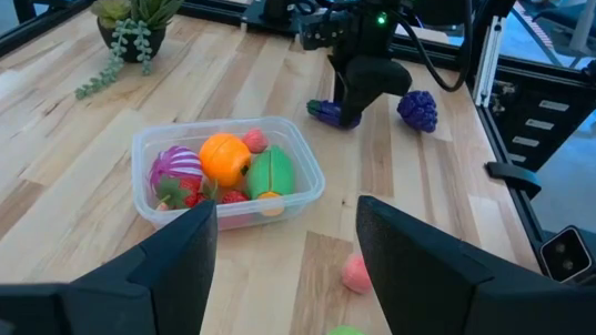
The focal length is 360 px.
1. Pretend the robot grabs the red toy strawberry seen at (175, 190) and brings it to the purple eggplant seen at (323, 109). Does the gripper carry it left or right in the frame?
right
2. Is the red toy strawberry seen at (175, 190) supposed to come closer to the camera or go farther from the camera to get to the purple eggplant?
farther
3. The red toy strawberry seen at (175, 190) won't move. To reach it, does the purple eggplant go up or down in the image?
down
